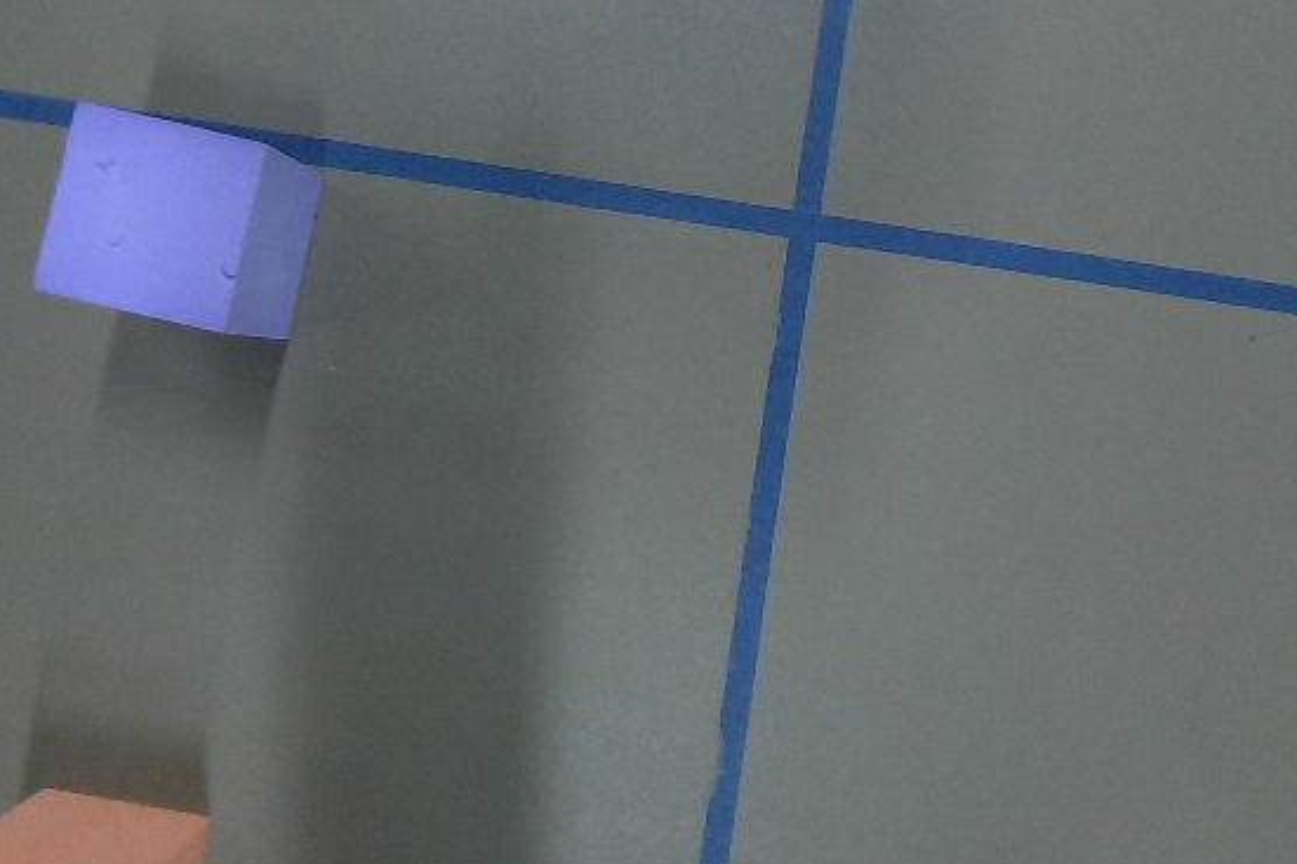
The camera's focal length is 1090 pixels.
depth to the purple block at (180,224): 33.3 cm
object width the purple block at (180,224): 8.0 cm
